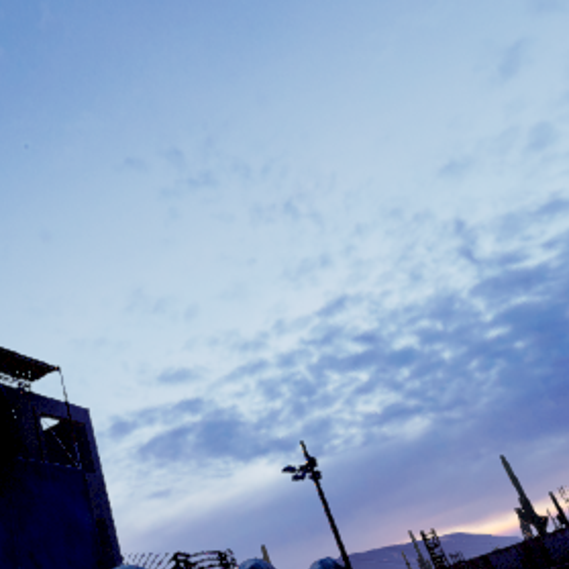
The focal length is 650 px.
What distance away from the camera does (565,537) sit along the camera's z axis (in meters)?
51.4

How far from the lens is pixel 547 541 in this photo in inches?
2032

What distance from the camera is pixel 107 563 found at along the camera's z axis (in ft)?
79.4

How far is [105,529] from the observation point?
24.3 metres

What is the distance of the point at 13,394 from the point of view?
74.2 feet

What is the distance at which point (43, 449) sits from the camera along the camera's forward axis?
898 inches
